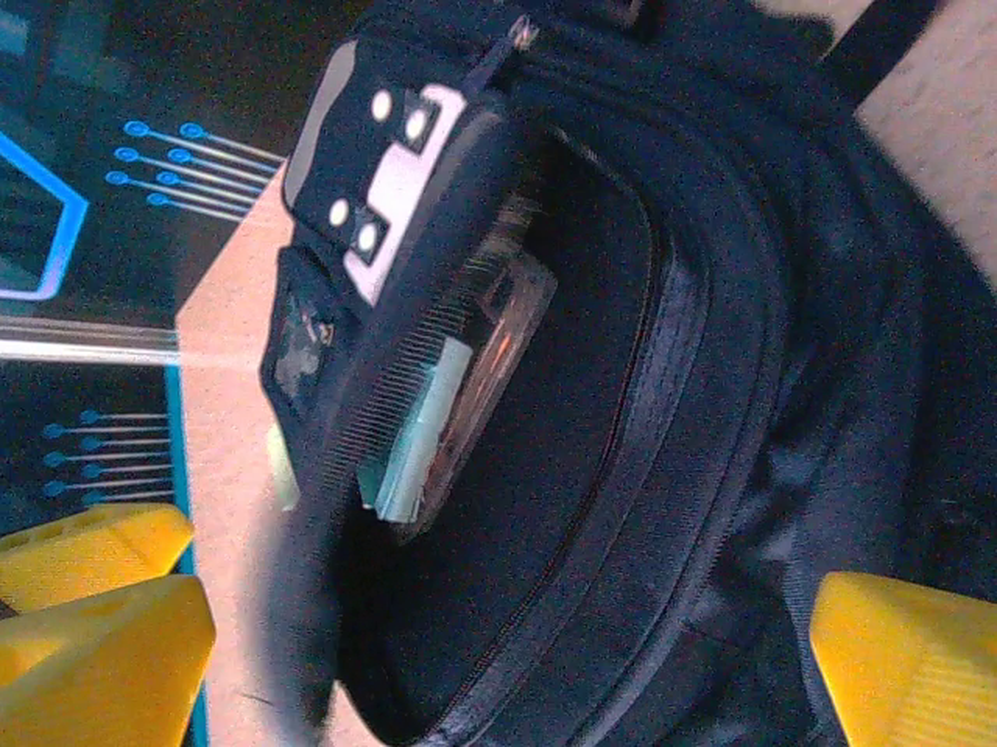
The horizontal offset in the image from the tool tip to the dark strap at (888, 30) is 13.6 cm to the right.
In the gripper's forward direction, the gap from the tips to the dark strap at (888, 30) measures 18.1 cm.
